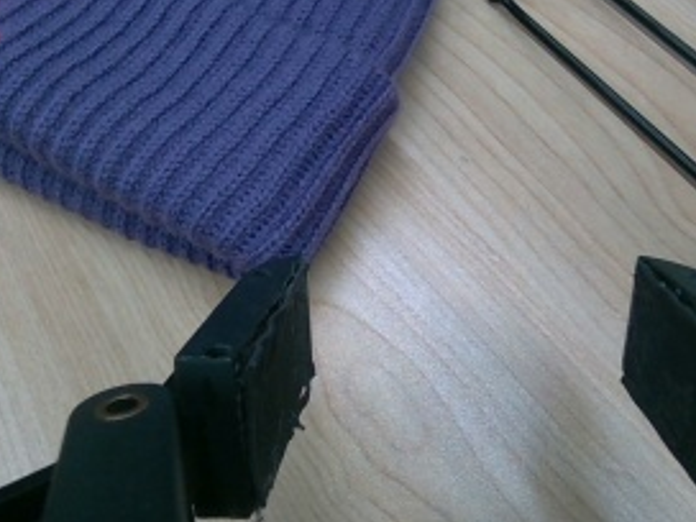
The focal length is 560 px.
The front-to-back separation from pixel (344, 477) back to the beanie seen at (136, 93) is 0.8 inches.
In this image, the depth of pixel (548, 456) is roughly 4.8 inches.
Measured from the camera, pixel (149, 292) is 6.0 inches away.
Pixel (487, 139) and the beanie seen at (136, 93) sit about 3.7 inches from each other.
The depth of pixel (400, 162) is 6.3 inches.
